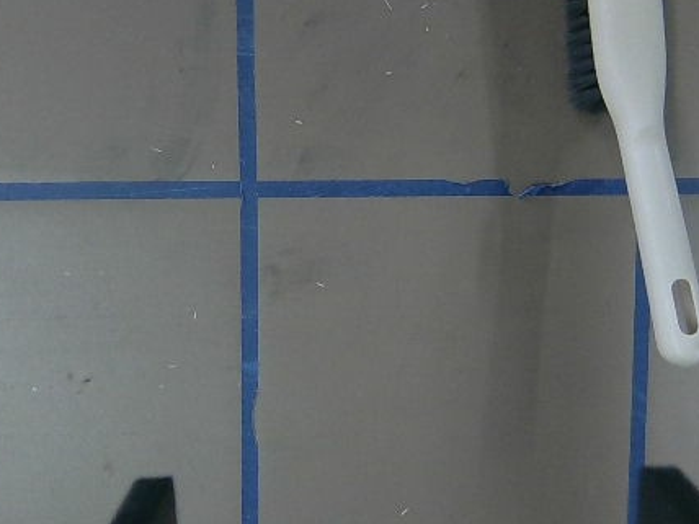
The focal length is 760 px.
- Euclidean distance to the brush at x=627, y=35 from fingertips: 31 cm
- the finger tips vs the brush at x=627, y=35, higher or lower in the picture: lower
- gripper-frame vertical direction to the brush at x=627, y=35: up
